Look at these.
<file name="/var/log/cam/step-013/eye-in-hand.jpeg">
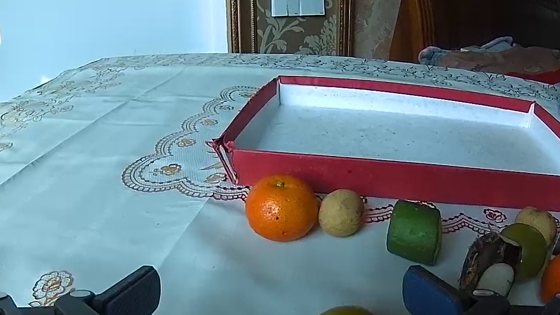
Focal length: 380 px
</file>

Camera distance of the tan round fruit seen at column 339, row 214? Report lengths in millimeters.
222 millimeters
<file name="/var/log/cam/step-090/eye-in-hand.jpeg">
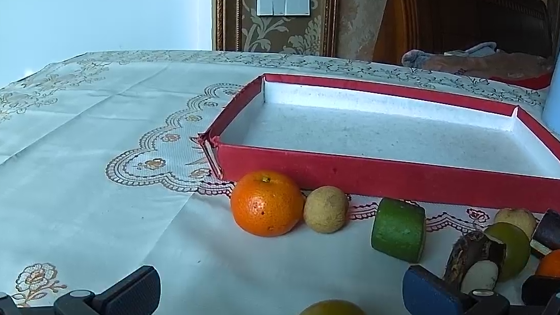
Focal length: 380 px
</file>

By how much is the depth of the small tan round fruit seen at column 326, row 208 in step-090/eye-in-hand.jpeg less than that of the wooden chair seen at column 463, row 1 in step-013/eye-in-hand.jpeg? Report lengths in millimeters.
1062 millimeters
